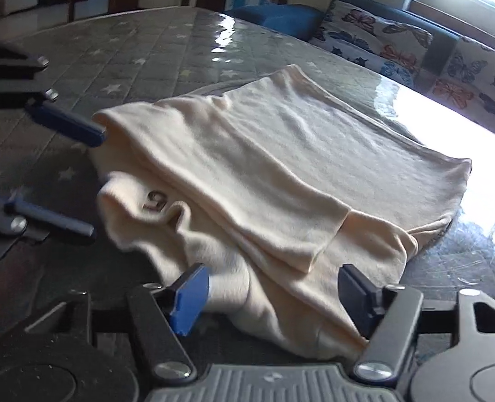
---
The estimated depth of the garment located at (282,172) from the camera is 269 mm.
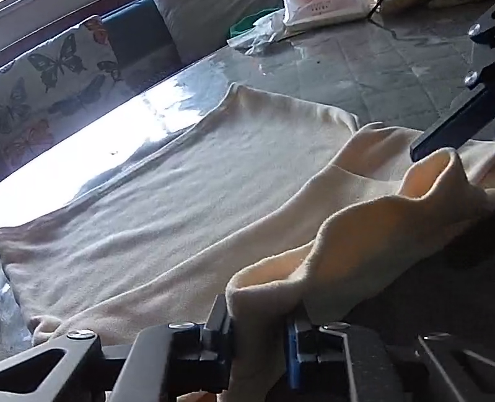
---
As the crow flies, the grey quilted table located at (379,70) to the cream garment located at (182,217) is 246 mm.
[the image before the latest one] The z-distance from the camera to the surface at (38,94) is 177 mm.
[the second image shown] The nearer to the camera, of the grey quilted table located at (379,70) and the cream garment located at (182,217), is the cream garment.
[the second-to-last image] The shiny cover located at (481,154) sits 413 mm from the camera.
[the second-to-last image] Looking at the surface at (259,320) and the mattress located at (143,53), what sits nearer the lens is the surface at (259,320).
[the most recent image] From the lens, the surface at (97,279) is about 293 mm away.
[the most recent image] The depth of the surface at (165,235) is 311 mm.
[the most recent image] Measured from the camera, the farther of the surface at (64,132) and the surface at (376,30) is the surface at (64,132).
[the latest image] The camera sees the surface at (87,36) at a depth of 1747 mm.
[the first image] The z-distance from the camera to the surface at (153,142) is 255 mm.
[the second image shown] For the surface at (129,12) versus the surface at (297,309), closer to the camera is the surface at (297,309).
